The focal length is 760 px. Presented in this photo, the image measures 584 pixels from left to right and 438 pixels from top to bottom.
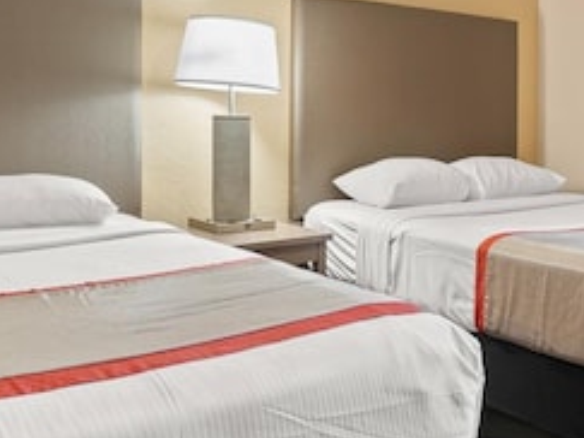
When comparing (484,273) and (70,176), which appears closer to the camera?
(484,273)

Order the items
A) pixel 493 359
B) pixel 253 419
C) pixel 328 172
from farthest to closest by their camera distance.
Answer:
pixel 328 172 > pixel 493 359 > pixel 253 419

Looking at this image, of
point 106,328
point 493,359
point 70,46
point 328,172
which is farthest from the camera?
point 328,172

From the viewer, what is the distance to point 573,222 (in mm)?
2935

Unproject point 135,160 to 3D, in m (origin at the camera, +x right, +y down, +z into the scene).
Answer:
(-0.64, -0.26, 3.23)

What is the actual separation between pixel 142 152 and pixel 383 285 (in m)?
1.17

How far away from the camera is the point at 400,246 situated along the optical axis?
9.75 feet

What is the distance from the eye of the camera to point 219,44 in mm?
3020

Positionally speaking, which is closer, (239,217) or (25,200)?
(25,200)

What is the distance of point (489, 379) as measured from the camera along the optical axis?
257 centimetres

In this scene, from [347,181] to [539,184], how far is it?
1.05 metres

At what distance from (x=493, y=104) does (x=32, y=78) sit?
251 cm

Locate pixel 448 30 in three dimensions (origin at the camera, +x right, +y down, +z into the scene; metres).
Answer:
(0.86, -1.04, 4.04)

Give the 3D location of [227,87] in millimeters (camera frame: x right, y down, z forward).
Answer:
(-261, -549, 3152)

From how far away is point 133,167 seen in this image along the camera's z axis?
3.23 metres

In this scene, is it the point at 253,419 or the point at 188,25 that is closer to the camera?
the point at 253,419

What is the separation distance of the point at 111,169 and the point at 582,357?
1952 millimetres

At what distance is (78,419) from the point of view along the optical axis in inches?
44.1

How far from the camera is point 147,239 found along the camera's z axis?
2409 mm

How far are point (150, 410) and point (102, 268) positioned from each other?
881 millimetres

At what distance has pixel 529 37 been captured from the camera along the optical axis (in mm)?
4468

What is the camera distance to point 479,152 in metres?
4.24

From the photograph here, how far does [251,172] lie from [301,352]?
86.8 inches
